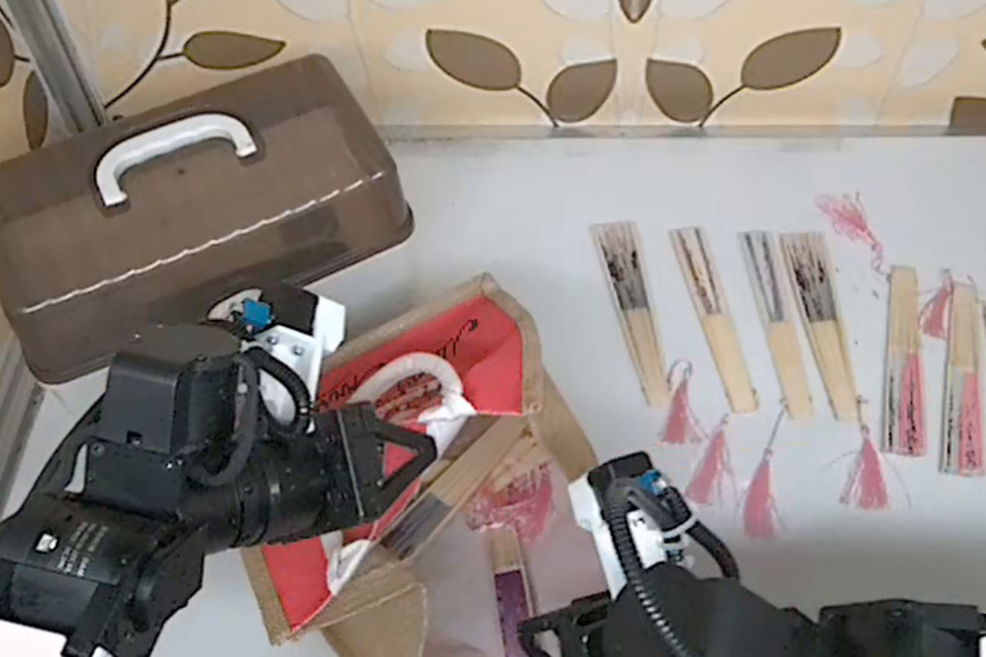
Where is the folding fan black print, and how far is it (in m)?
(619, 240), 1.122 m
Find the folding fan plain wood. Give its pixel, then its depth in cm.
(711, 477), 96.7 cm
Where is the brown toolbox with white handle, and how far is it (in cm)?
(136, 222), 89.5 cm
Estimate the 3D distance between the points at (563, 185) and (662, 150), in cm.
11.4
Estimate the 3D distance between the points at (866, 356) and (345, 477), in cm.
58.3
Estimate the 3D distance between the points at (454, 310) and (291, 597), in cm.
28.2
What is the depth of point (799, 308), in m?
1.07
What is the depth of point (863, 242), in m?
1.13
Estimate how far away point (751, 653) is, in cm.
49.8
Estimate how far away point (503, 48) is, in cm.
117.9
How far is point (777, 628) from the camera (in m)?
0.52
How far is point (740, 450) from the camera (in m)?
0.98
